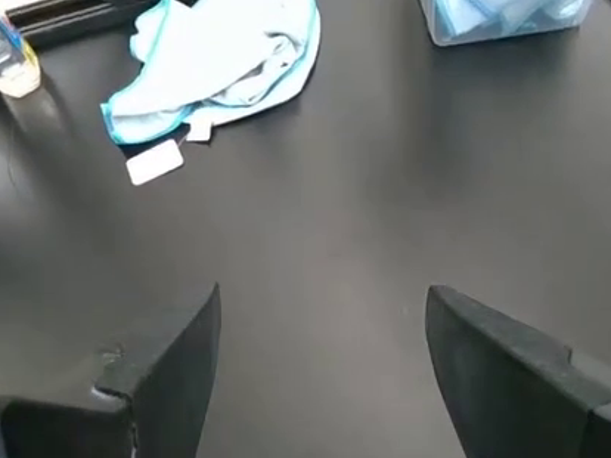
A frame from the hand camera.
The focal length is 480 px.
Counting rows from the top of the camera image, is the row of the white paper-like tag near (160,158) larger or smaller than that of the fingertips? The row number is smaller for the white paper-like tag near (160,158).
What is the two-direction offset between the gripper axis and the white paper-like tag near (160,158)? Move 12.7 cm to the left and 5.1 cm down.
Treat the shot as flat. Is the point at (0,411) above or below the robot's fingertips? The point at (0,411) appears below the robot's fingertips in the shot.
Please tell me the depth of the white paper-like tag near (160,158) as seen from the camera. Looks like 45.4 cm.
